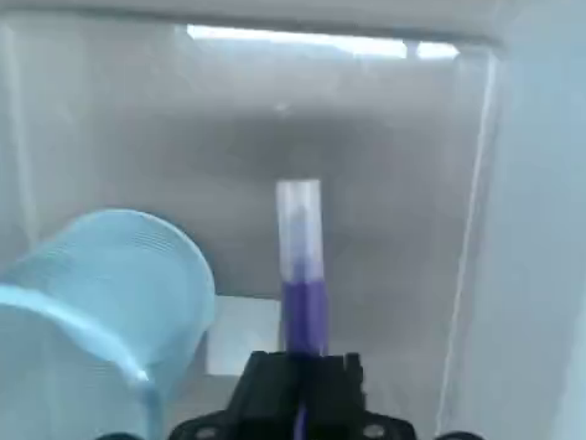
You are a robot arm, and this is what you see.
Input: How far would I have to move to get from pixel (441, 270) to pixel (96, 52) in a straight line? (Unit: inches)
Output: About 7.4 in
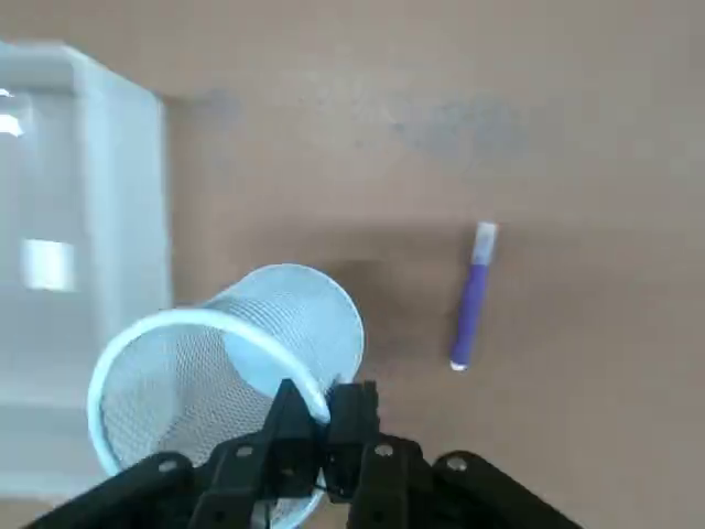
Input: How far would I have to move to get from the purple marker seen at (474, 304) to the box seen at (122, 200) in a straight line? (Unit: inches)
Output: About 11.1 in
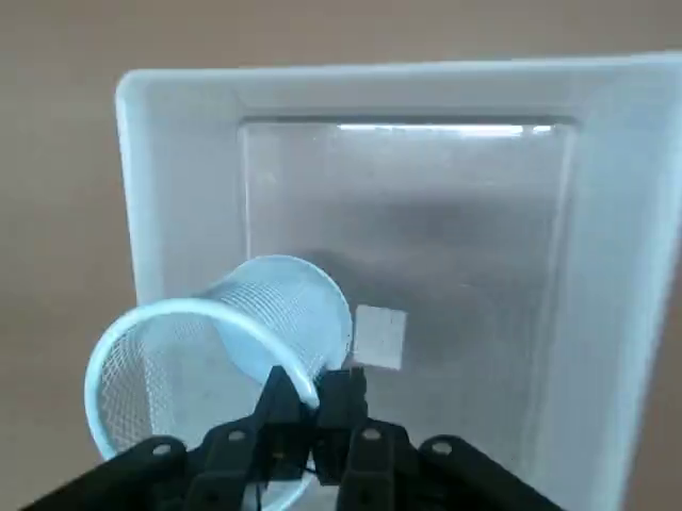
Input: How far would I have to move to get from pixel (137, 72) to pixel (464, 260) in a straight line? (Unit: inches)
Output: About 8.3 in
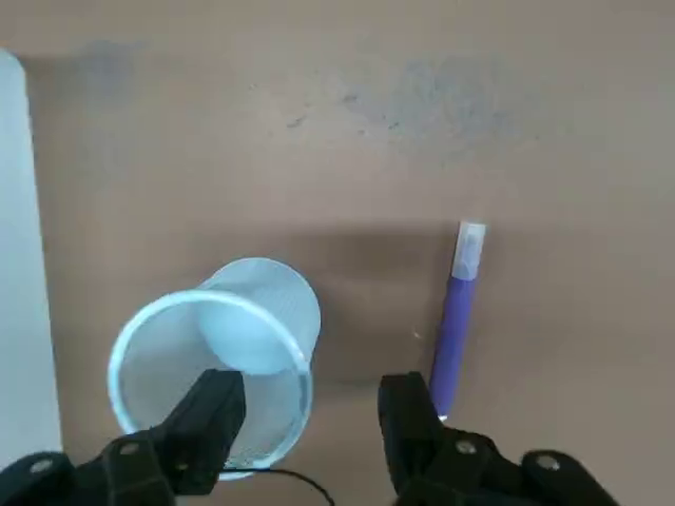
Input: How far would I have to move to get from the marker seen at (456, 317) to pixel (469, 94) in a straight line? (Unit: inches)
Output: About 5.4 in
